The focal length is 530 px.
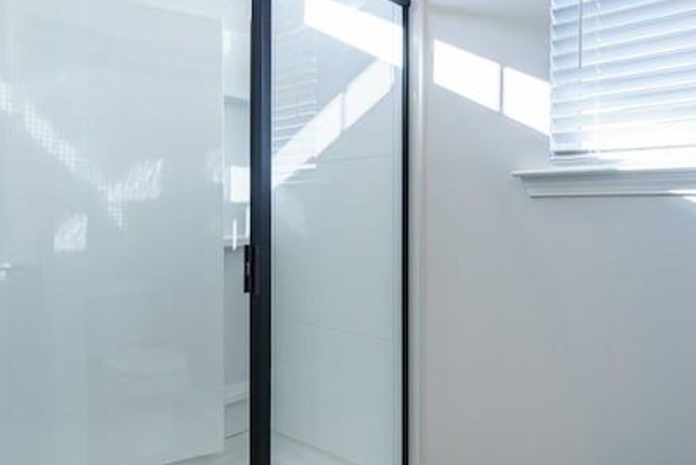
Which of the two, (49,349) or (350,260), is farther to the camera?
(350,260)

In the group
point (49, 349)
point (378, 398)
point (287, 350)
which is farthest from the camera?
point (378, 398)

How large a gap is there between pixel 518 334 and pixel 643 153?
620 mm

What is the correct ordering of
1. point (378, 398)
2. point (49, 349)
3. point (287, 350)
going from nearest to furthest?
point (49, 349), point (287, 350), point (378, 398)

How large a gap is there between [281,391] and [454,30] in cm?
126

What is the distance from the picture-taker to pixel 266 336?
1.46m

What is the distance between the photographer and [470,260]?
1.74 metres

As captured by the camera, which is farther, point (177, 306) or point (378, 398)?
point (378, 398)

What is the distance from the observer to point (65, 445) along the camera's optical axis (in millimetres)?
1279

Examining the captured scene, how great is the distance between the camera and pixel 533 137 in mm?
1580

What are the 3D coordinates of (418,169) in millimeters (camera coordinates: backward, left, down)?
(-1843, -242, -219)

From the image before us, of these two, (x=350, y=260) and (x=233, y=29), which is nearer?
(x=233, y=29)

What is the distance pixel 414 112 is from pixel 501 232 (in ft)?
1.69

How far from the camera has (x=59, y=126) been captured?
1157 millimetres

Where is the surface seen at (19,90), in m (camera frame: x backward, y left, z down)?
(-1.09, 0.68, -0.30)

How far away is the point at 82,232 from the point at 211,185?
33cm

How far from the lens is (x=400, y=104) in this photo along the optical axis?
6.08 ft

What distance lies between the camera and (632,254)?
1.43 m

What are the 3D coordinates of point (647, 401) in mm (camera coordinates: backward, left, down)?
(-1421, -782, 438)

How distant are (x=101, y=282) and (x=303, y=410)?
2.29 ft

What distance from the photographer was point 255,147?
1.40m

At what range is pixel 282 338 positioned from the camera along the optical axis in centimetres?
153

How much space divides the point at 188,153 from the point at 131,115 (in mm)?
164
